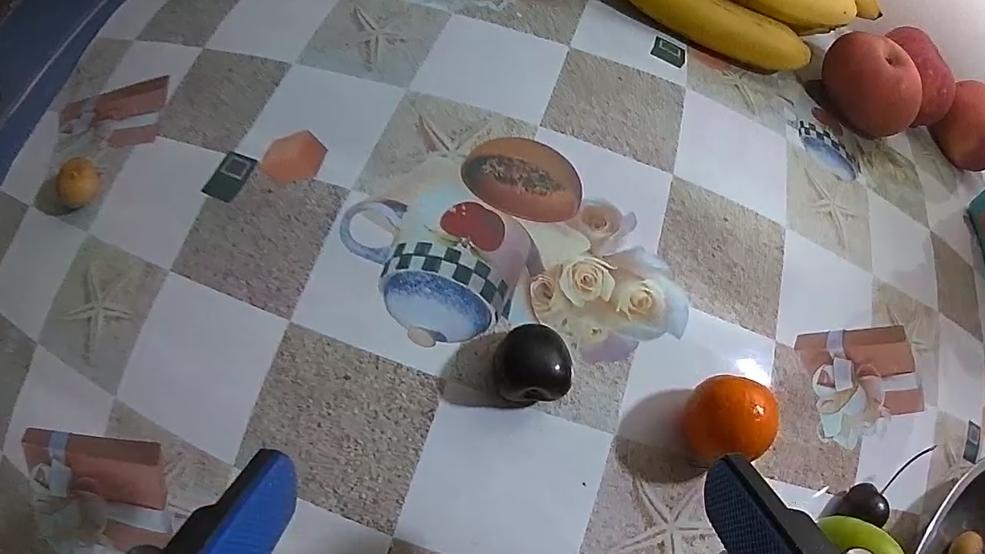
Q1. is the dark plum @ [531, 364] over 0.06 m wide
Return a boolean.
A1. False

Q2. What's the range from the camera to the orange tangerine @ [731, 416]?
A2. The camera is 0.154 m from the orange tangerine @ [731, 416].

